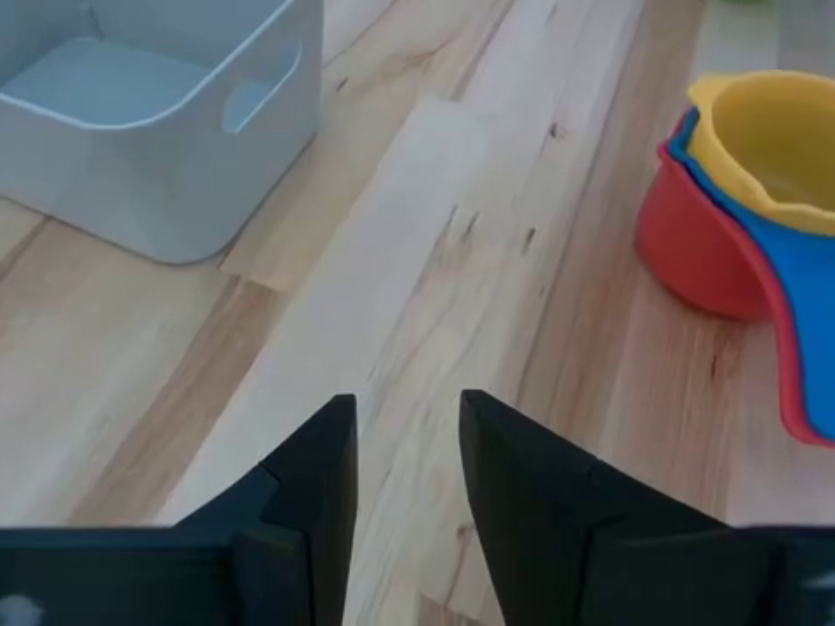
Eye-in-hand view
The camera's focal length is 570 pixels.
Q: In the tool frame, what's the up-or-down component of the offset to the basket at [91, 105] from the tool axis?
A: 6.1 centimeters up
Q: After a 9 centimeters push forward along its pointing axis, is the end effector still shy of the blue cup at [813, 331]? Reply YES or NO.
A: NO
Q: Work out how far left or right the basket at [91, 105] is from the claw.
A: 15.7 centimeters to the left
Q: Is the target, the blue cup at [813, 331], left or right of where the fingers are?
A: Right
